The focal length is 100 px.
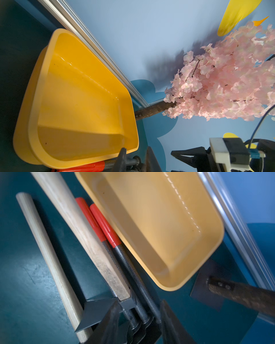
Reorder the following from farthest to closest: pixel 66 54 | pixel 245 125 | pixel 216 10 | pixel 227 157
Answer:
pixel 245 125 → pixel 216 10 → pixel 66 54 → pixel 227 157

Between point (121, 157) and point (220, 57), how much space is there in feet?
1.494

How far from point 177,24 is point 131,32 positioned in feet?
0.508

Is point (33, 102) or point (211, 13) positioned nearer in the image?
point (33, 102)

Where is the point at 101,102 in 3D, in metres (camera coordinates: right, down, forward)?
(-0.128, 0.057, 0.333)

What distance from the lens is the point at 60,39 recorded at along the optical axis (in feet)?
0.654

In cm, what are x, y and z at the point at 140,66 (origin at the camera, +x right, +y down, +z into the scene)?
(1.1, -7.9, 45.3)

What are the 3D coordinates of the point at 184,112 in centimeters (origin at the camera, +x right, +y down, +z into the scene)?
(22.2, 12.1, 45.5)

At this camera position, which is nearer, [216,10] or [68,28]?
[68,28]

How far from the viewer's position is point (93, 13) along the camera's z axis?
25.6 centimetres

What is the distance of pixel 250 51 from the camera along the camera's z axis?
0.310 m

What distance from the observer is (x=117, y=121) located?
38.6 cm

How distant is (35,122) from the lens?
10.2 cm

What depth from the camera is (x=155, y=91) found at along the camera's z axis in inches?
26.89

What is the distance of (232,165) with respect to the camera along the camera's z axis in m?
0.155

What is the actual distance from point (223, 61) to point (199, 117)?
482 mm

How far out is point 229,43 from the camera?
361 mm

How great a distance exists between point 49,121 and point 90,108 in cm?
11.1

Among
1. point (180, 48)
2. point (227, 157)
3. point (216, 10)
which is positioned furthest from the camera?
point (180, 48)

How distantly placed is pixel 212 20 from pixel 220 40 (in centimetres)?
11.0

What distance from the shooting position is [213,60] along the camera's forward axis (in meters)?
0.375

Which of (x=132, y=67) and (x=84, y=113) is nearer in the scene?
(x=84, y=113)

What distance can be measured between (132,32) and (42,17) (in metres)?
0.219
